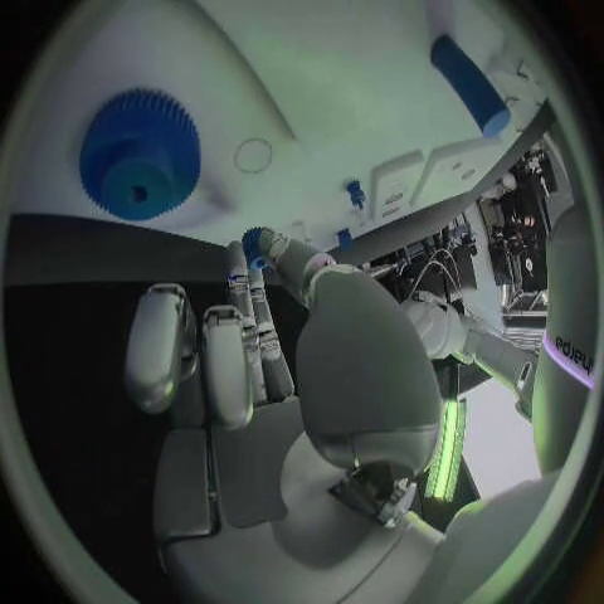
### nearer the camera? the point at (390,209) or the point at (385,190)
the point at (385,190)

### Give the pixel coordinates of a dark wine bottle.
no dark wine bottle in this image

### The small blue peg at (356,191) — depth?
146 mm

